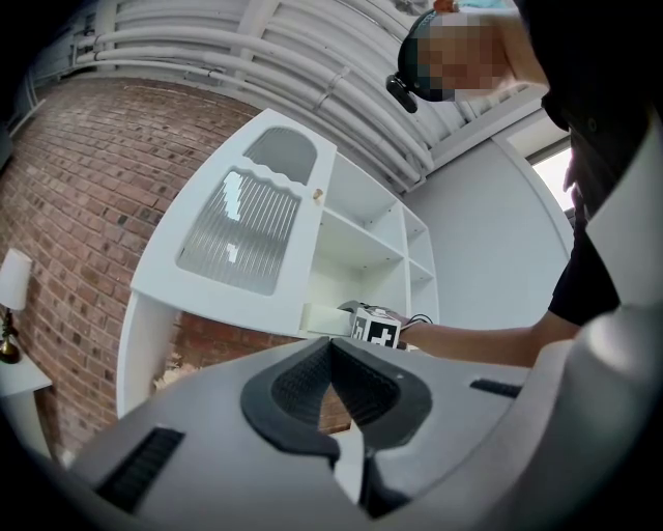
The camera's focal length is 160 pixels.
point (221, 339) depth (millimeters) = 433
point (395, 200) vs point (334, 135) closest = point (395, 200)
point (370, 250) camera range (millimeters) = 582
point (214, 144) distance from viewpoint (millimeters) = 580
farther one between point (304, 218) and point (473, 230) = point (473, 230)
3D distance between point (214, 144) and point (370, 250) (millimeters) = 946
